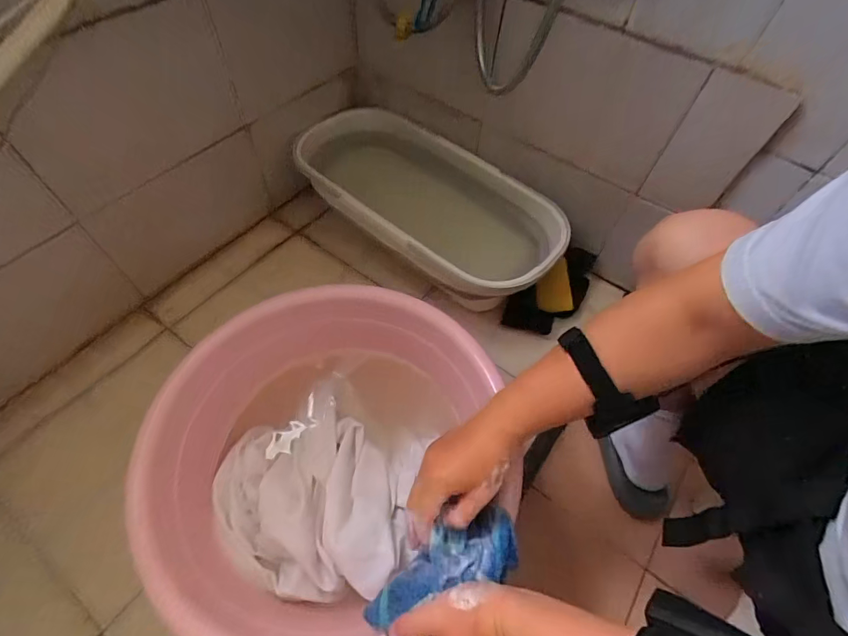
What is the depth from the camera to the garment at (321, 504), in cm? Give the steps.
Opposite edges: (328, 377), (328, 603)
Actual size parallel to the image plane ~ 28.9 cm
Apparent size = 603 - 377 = 226 px
Focal length ~ 420 px
Depth = focal length * actual size / apparent size = 420 * 28.9 / 226 = 53.7 cm
